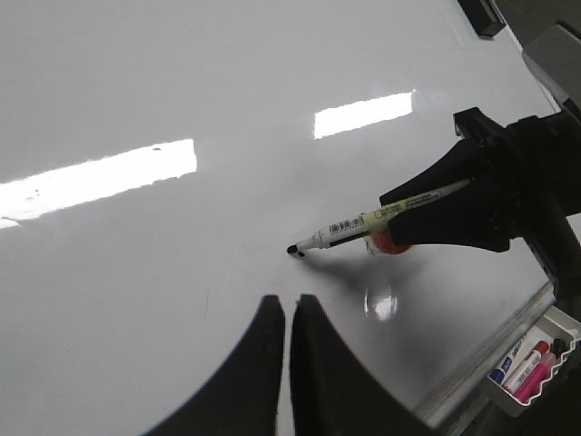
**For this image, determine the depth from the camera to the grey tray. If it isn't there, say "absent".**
642 millimeters

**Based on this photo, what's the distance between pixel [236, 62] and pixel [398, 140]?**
175 millimeters

